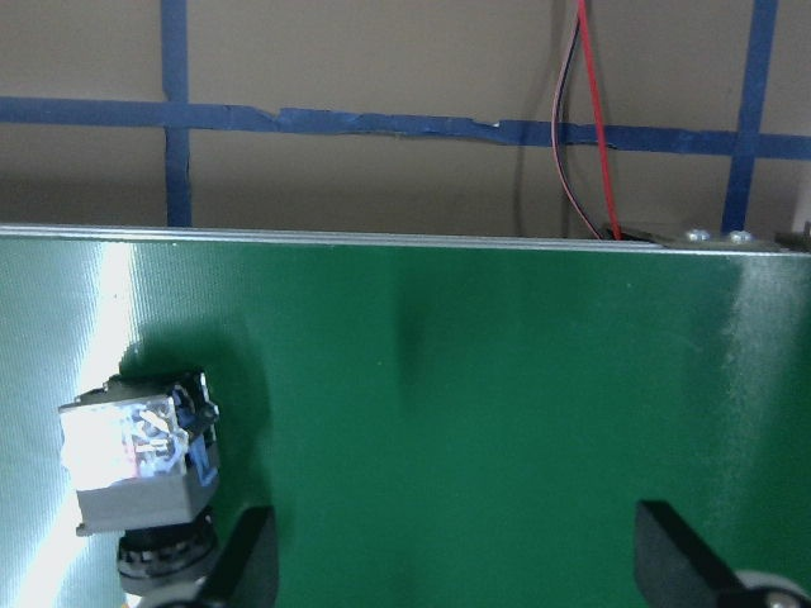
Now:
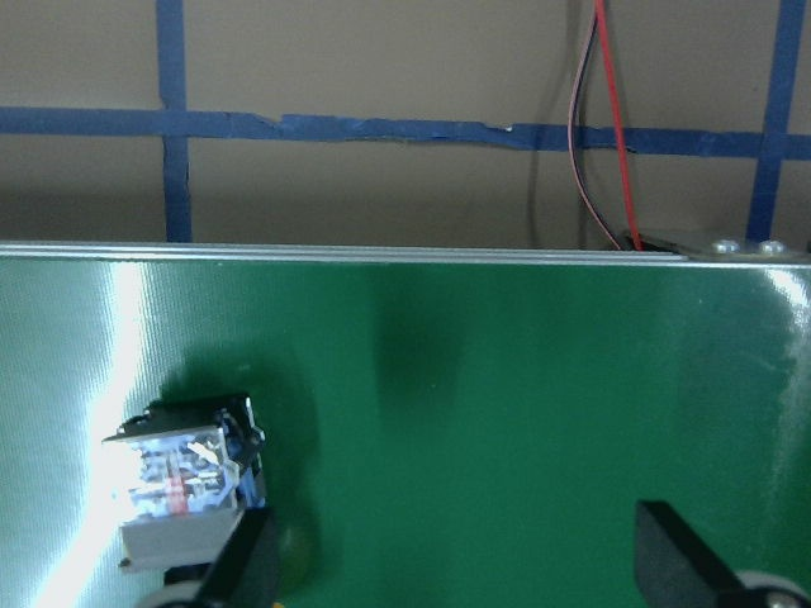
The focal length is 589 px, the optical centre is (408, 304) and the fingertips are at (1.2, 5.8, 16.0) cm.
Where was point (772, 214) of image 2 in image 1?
[745, 209]
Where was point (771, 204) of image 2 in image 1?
[744, 199]
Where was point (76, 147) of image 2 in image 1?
[80, 137]
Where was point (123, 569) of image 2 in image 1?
[79, 532]
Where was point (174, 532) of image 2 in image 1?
[126, 497]
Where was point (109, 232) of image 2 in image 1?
[106, 217]
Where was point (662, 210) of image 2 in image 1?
[641, 204]
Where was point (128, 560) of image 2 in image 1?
[84, 523]
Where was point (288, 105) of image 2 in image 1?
[286, 99]
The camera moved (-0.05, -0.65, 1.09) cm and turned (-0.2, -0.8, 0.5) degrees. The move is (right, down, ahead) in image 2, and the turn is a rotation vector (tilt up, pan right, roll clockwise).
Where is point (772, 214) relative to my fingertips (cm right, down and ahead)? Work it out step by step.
In image 1: (745, 209)
Lens distortion: small
With the camera's turn undone = (745, 209) rotated by (0.2, 0.8, -0.5) degrees = (755, 203)
Disparity in x = 755 - 772 = -17 px
Pixels from centre = 755 - 408 = 347 px
Depth = (focal length * move right - pixels from centre * move ahead) / disparity = (589 * (-0.05) - 347 * 1.09) / (-17) = (-29.45 - 378.23) / (-17) = -407.68 / (-17) = 24.0 cm
Right of the camera = (x - centre x) * depth / focal length = (772 - 408) * 24.0 / 589 = 14.8 cm
Down from the camera = (y - centre y) * depth / focal length = (214 - 304) * 24.0 / 589 = -3.7 cm
From the fingertips = (right, down, depth) - fingertips = (14.8, -3.7, 24.0) - (1.2, 5.8, 16.0) = (13.6, -9.5, 8.0) cm
If I closed now, would that point be between the fingertips? no
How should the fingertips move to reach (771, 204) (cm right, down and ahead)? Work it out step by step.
In image 1: (744, 199)
Lens distortion: small
With the camera's turn undone = (744, 199) rotated by (0.2, 0.8, -0.5) degrees = (754, 193)
Disparity in x = 754 - 771 = -17 px
Pixels from centre = 754 - 408 = 346 px
Depth = (focal length * move right - pixels from centre * move ahead) / disparity = (589 * (-0.05) - 346 * 1.09) / (-17) = (-29.45 - 377.14) / (-17) = -406.59 / (-17) = 23.9 cm
Right of the camera = (x - centre x) * depth / focal length = (771 - 408) * 23.9 / 589 = 14.7 cm
Down from the camera = (y - centre y) * depth / focal length = (204 - 304) * 23.9 / 589 = -4.1 cm
From the fingertips = (right, down, depth) - fingertips = (14.7, -4.1, 23.9) - (1.2, 5.8, 16.0) = (13.5, -9.9, 7.9) cm
If I closed now, would that point be between the fingertips? no
